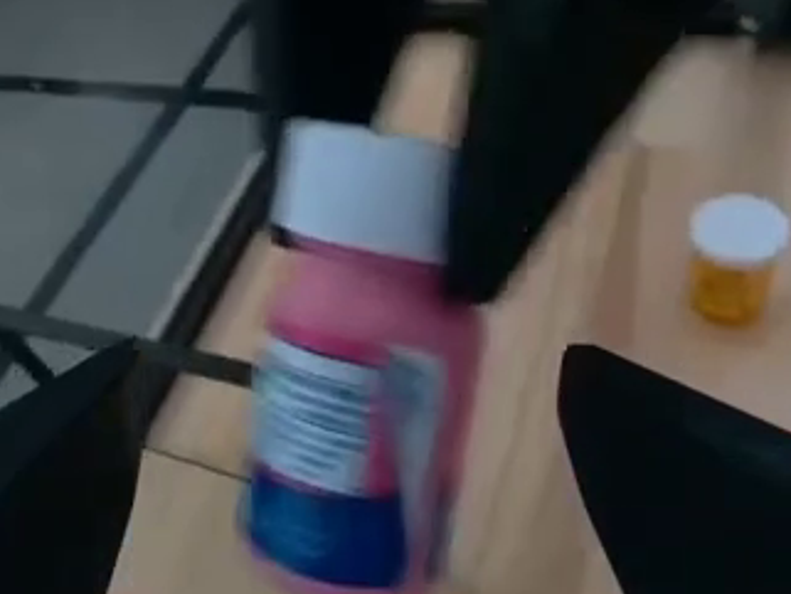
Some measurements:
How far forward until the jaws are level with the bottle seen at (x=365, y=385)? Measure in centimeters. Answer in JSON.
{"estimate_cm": 0.9}
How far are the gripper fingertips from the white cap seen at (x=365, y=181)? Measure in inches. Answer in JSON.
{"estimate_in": 1.2}
